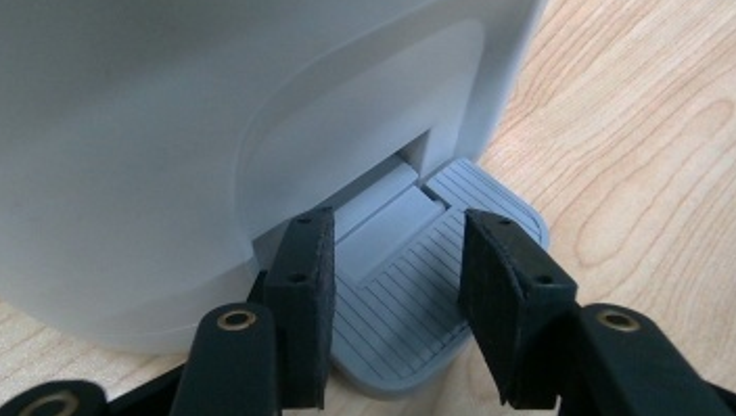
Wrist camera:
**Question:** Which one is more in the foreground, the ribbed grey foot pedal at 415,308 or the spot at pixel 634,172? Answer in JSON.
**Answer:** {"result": "ribbed grey foot pedal at 415,308"}

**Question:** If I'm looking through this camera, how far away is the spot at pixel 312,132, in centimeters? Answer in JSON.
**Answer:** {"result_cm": 7.3}

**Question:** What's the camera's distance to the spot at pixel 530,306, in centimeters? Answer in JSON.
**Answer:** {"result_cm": 7.0}

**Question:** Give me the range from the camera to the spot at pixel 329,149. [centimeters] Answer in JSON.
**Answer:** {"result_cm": 8.0}

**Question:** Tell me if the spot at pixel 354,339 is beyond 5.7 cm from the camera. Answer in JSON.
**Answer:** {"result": true}

